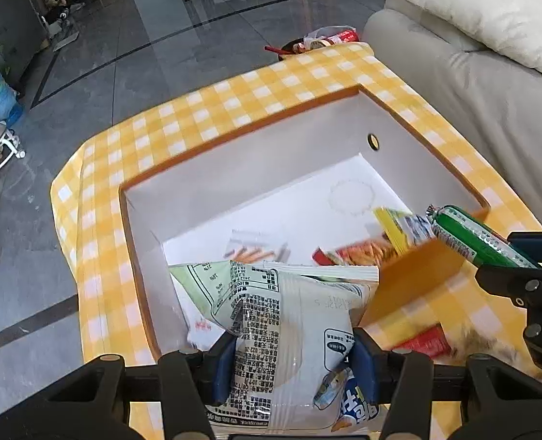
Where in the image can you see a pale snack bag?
[283,329]

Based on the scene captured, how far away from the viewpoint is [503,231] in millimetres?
359

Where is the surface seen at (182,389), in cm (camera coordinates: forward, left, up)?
(7.9, 2.2, -4.0)

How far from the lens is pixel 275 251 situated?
0.400m

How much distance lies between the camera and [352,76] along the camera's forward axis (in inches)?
23.21

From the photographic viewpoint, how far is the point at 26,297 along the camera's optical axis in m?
0.946

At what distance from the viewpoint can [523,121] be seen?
20.08 inches

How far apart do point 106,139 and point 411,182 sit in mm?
533

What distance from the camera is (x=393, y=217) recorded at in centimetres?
33.4

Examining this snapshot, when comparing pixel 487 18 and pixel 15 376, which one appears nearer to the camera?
pixel 487 18

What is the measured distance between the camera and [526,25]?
0.503m

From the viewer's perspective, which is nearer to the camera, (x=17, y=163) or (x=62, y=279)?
(x=62, y=279)

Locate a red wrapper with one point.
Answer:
[426, 343]

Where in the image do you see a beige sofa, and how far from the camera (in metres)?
[540, 121], 0.487 metres

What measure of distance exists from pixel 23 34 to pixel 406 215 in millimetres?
3270

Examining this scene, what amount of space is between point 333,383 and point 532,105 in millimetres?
650

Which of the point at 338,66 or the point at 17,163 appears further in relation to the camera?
the point at 17,163

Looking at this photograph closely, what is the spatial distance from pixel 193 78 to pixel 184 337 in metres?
1.433

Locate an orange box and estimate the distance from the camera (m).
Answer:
[250,129], 0.373 m

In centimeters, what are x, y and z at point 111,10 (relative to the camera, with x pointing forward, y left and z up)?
(286.2, 158.7, 206.7)

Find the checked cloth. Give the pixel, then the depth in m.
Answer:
(249, 87), 0.615 m

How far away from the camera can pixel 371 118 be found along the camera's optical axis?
39.4 centimetres
